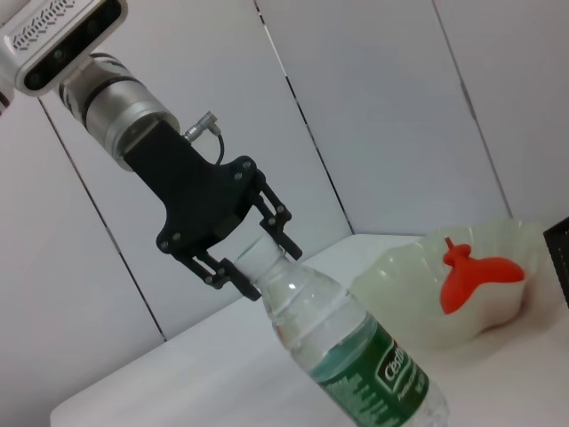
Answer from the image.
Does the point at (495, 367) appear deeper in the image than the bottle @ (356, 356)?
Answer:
Yes
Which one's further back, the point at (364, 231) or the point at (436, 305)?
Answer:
Between the point at (364, 231) and the point at (436, 305), the greater distance from the camera belongs to the point at (364, 231).
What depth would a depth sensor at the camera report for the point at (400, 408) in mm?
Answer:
The estimated depth of the point at (400, 408) from the camera is 343mm.
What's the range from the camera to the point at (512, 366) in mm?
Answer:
Looking through the camera, the point at (512, 366) is about 448mm away.
